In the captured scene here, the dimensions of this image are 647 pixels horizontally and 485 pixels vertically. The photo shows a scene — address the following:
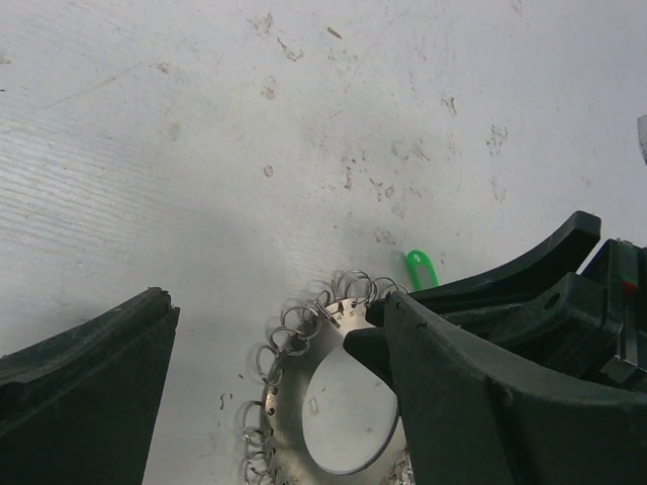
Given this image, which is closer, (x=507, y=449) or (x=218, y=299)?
(x=507, y=449)

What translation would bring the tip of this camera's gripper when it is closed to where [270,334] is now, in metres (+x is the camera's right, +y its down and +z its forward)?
(-0.015, 0.035, 0.102)

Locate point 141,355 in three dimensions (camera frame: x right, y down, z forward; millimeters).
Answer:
(-49, 30, 113)

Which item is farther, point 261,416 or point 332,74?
point 332,74

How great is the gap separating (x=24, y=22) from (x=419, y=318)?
204 millimetres

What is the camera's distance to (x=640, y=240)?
0.606 m

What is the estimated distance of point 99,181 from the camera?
19.6 cm

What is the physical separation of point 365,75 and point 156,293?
0.762 feet

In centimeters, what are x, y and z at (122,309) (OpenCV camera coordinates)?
(-5.5, 1.8, 11.6)

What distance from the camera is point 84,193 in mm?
192

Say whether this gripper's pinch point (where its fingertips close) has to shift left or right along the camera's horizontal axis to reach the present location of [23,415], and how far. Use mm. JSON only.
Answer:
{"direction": "left", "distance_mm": 31}

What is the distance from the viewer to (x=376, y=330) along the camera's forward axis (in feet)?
0.719

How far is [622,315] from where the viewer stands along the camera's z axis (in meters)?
0.146

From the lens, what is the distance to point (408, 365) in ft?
0.386

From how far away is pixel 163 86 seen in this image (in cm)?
21.7

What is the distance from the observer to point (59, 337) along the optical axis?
9.3 cm

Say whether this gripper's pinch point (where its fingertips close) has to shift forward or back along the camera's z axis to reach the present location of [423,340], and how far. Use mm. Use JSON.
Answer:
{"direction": "back", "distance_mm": 44}

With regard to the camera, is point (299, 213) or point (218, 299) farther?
point (299, 213)

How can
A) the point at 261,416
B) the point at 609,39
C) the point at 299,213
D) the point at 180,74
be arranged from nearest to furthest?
the point at 180,74, the point at 261,416, the point at 299,213, the point at 609,39

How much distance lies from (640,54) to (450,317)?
0.639 m

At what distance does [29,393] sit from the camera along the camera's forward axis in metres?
0.065

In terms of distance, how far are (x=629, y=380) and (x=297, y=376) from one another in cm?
16.6

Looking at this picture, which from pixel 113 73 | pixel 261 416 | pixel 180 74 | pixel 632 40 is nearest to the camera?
pixel 113 73

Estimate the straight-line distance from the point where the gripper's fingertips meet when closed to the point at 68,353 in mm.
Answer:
74

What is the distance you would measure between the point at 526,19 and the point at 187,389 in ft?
1.506

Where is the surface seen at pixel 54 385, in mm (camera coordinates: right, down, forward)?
(-47, 25, 72)

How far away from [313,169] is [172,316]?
15.5 cm
